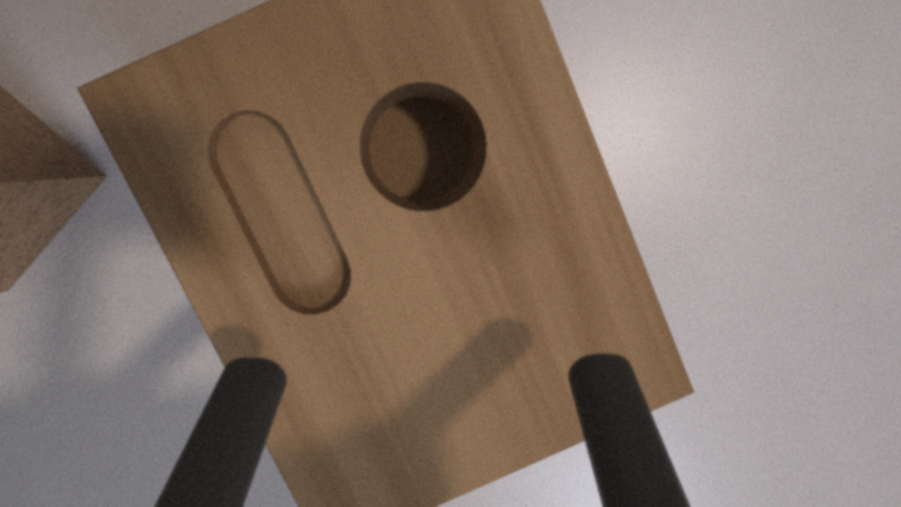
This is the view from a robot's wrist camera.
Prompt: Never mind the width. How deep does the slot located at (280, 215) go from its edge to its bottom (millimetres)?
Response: around 7 millimetres

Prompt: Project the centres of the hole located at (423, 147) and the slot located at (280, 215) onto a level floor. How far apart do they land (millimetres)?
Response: around 36 millimetres

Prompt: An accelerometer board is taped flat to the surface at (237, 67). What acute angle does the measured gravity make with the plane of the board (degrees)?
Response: around 90°

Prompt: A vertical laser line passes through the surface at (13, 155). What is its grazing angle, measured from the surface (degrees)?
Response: around 0°

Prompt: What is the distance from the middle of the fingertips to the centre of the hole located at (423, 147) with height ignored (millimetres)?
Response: around 42 millimetres

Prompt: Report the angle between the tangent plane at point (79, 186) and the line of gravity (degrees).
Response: around 0°

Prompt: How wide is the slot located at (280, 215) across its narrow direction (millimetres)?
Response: around 19 millimetres

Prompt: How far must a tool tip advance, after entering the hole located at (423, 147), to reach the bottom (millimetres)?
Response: around 35 millimetres

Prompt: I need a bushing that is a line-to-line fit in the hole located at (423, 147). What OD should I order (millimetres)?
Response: around 29 millimetres

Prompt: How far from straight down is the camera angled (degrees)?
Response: around 10°

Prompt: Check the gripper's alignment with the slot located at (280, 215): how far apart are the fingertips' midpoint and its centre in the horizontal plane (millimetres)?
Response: around 42 millimetres

